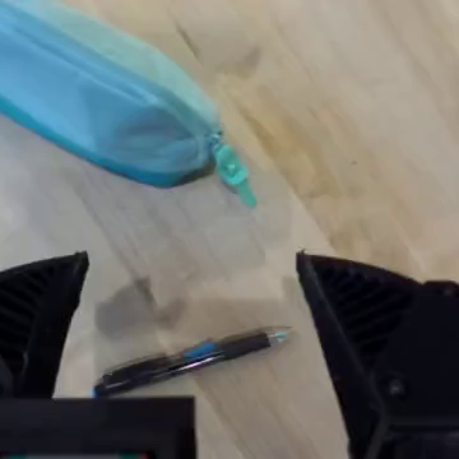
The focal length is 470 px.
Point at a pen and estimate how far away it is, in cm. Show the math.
Pixel: (151, 370)
Endpoints: (94, 386), (290, 330)
Size in the image = √((290 - 94)² + (386 - 330)²) = 204 px
Physical size ≈ 14.5 cm
Distance from the camera = focal length · physical size / size in the image = 470 · 14.5 / 204 = 33.4 cm
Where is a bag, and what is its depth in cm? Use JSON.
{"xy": [86, 84], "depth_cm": 26.4}
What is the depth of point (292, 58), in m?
0.359
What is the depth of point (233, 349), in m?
0.327
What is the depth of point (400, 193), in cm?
34.9
